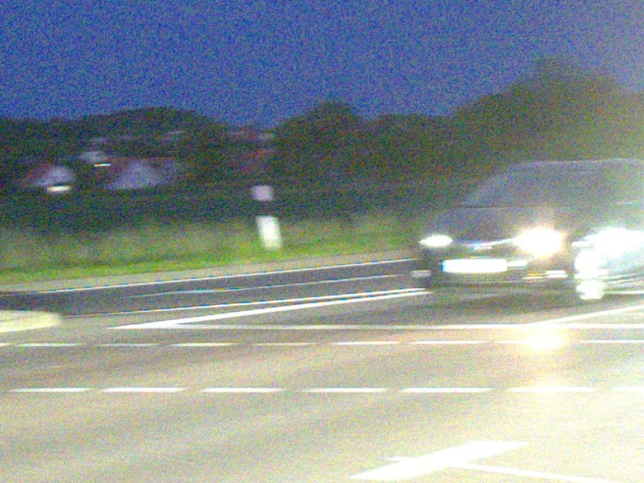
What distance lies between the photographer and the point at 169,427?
15397 mm

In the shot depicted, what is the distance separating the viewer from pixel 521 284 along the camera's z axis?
25886 mm

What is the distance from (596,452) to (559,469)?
74cm

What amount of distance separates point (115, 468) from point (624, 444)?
8.94 ft

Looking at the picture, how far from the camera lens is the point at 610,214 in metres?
26.2

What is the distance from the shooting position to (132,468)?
13.5 m

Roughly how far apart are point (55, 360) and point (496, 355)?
3533 mm

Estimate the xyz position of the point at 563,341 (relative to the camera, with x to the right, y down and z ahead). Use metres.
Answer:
(1.96, 0.81, 21.18)

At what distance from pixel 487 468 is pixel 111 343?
32.0 ft

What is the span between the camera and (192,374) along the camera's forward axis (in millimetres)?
18963

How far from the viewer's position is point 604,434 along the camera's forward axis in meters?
14.4

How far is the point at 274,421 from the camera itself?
15680mm

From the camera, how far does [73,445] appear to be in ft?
47.8

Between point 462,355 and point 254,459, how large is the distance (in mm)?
6267

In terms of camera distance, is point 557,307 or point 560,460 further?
point 557,307

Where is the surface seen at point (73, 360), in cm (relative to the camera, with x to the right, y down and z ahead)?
(-197, 93, 2062)

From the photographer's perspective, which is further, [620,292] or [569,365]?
[620,292]

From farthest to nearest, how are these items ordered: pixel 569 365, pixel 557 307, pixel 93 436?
pixel 557 307 > pixel 569 365 > pixel 93 436

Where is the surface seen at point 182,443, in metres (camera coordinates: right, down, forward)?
(-0.78, 1.12, 14.61)

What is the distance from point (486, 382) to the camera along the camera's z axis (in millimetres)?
17732

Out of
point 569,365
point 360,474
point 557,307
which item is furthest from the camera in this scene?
point 557,307

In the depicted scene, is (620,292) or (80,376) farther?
(620,292)

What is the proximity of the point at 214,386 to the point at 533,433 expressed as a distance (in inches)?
157
